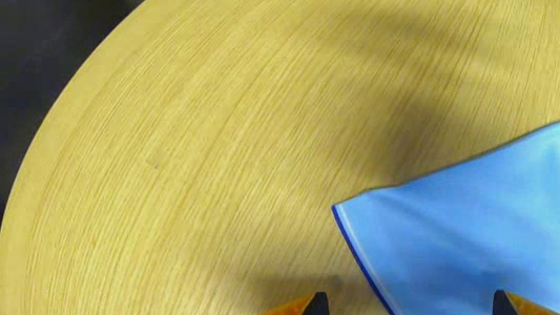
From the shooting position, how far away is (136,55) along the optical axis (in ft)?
0.909

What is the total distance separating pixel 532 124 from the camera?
0.574 feet

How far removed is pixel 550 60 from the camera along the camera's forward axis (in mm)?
189

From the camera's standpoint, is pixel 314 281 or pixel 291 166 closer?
pixel 314 281

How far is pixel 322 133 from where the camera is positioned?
20.8 centimetres

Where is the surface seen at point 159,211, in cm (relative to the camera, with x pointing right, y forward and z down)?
(-8.4, 21.5, 3.8)

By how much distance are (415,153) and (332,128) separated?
55 millimetres

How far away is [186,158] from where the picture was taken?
224mm

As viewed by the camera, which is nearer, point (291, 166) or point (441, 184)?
point (441, 184)

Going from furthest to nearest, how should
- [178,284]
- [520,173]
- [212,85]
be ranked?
[212,85]
[178,284]
[520,173]

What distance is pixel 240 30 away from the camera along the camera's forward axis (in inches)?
10.22

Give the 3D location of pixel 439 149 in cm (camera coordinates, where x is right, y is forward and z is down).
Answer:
(9.5, 18.5, -0.6)

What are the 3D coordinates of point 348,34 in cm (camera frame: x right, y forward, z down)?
(4.5, 23.6, -10.6)

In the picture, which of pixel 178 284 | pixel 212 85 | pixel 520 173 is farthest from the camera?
pixel 212 85

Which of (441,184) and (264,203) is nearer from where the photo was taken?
(441,184)

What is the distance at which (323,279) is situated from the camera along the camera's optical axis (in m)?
0.175

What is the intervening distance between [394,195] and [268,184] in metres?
0.076

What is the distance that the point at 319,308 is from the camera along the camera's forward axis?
14.1 cm

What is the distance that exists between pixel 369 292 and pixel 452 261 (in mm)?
50

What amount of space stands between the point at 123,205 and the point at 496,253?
9.57 inches

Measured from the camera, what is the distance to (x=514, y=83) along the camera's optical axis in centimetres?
19.0

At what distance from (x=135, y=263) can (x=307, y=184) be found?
0.136 m

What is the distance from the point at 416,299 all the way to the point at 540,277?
2.89 inches
